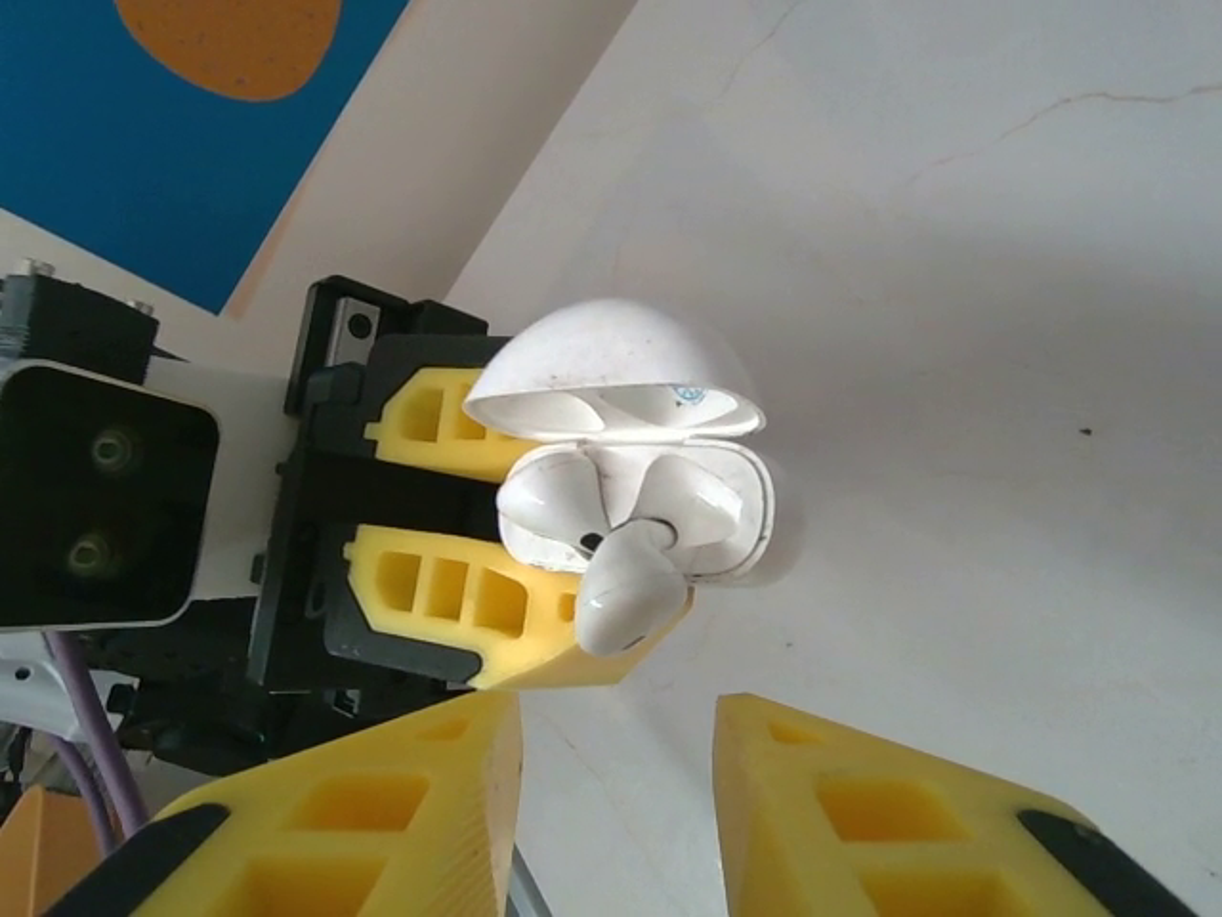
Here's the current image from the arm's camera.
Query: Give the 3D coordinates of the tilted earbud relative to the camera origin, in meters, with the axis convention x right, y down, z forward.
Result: [0.003, 0.017, 0.099]
